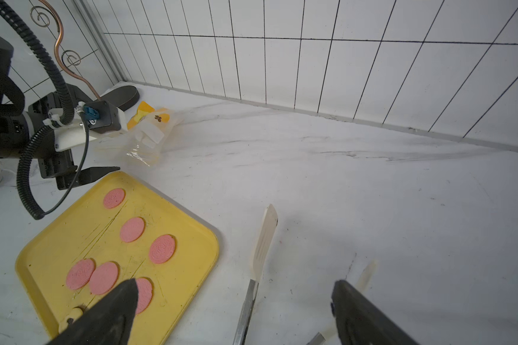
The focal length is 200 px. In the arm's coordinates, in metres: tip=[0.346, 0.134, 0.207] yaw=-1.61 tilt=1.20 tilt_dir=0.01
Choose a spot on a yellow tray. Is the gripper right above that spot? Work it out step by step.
Yellow tray: pixel (82, 234)
Going straight down, the gripper lands at: (253, 337)
Gap right in the image ≈ -0.299 m
Gap up in the image ≈ 0.136 m
Image right, in the arm's axes = (cos(yaw), sin(yaw)) = (cos(-1.61), sin(-1.61)) = (-0.039, -0.999)
Image up, in the arm's axes = (-sin(yaw), cos(yaw)) = (0.999, -0.039)
Move = gap right · image right + gap up · image up = -0.299 · (-0.039, -0.999) + 0.136 · (0.999, -0.039) = (0.148, 0.293) m
Goal = tip + move = (0.346, 0.134) + (0.148, 0.293) = (0.494, 0.427) m
Length of the move = √(0.148² + 0.293²) = 0.328 m
Lined up (within 0.02 m)? 0.328 ≥ 0.02, so no
